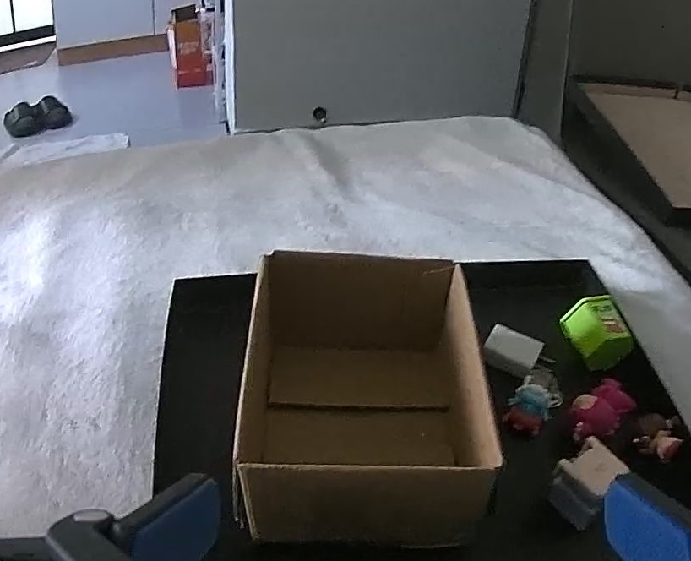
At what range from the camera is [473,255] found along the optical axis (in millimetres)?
666

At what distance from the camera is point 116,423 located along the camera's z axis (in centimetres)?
46.0

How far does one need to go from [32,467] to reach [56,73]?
2615 millimetres

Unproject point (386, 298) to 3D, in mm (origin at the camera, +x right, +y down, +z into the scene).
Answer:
(32, 14, 497)

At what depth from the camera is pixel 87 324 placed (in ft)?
1.831

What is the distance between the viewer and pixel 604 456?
15.77 inches

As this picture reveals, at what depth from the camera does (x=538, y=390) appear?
47.5cm

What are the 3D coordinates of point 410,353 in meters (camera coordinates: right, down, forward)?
(0.054, 0.060, 0.517)

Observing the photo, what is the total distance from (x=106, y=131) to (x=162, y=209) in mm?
1474

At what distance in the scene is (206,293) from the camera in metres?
0.560

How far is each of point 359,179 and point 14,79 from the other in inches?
96.75

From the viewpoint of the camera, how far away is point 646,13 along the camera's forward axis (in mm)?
961

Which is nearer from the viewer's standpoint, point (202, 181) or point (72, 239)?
point (72, 239)

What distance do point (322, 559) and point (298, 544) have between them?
1.9 centimetres

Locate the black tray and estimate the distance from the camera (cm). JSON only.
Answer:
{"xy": [201, 308], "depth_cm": 56.0}

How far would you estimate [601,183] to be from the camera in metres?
0.891

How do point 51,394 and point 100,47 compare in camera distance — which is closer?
point 51,394

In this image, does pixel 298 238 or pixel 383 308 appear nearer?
pixel 383 308
